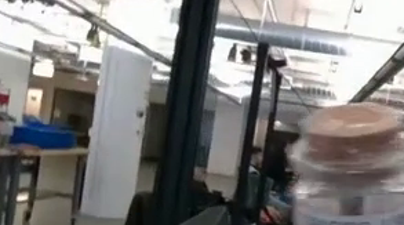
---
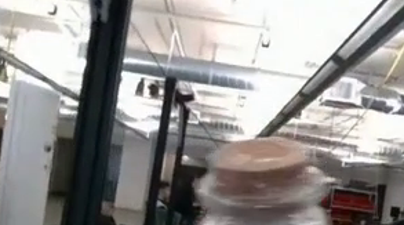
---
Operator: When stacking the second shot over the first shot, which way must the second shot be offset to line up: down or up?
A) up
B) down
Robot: A
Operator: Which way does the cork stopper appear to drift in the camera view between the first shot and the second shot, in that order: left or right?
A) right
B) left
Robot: B
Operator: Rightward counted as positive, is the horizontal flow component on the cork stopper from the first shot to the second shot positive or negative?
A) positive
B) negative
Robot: B
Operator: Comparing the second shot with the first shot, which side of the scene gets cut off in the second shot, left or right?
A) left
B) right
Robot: A
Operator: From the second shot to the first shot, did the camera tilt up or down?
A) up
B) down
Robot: B
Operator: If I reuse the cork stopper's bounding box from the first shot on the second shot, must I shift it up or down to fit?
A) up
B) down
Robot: B
